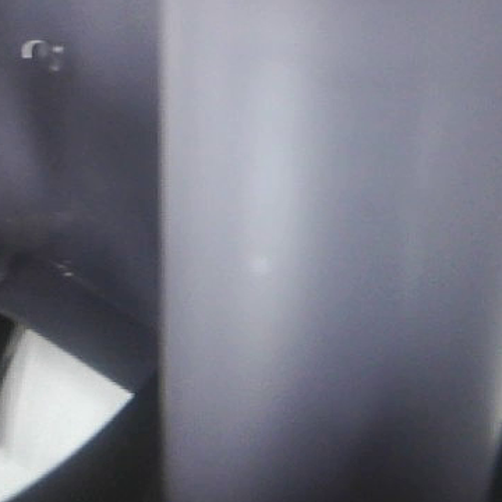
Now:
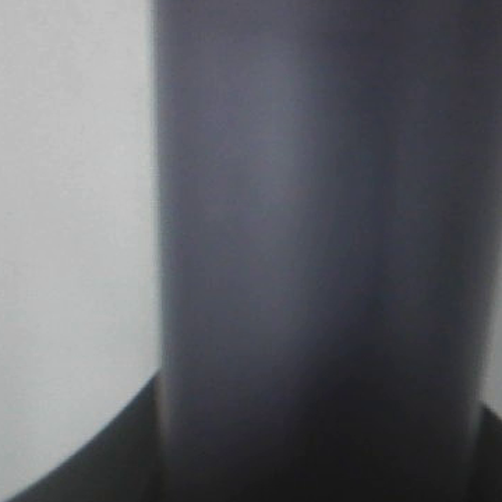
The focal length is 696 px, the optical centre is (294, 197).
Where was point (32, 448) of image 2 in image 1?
out of view
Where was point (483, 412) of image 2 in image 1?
on the gripper
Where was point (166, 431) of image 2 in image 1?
on the gripper
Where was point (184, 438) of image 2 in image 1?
on the gripper
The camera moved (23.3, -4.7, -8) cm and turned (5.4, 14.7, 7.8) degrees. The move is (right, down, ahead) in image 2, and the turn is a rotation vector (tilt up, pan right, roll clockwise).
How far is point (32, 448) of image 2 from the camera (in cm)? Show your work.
In image 1: out of view, so can't triangulate
Estimated depth ~ 19.9 cm
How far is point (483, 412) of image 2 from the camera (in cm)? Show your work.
In image 1: it moves with the camera, so can't triangulate
Estimated depth ~ 9.0 cm
